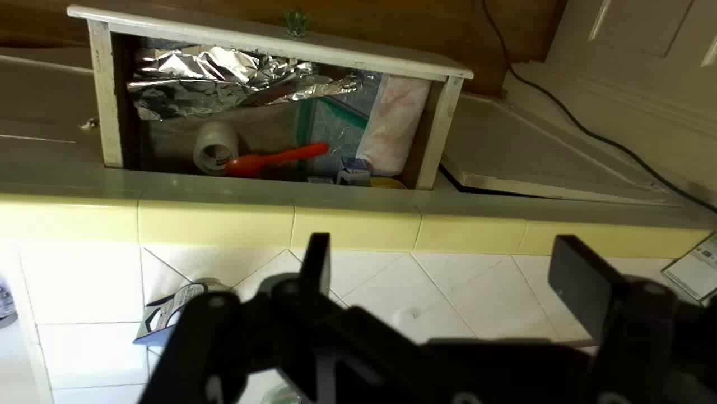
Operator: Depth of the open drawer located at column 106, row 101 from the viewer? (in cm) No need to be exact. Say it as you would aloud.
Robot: forty-six centimetres
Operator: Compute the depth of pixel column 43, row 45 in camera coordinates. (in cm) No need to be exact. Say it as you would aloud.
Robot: one hundred seven centimetres
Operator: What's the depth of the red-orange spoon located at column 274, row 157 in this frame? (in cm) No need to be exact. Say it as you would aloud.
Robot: sixty centimetres
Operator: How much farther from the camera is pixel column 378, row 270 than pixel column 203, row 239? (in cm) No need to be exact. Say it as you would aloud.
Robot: nine centimetres
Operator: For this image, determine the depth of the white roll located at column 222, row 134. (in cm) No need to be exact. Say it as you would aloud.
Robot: fifty-five centimetres
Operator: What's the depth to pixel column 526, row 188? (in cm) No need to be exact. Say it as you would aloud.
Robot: sixty-five centimetres
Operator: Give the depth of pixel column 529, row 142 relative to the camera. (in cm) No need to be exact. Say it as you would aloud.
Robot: ninety-one centimetres
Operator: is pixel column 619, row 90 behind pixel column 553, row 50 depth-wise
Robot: nope
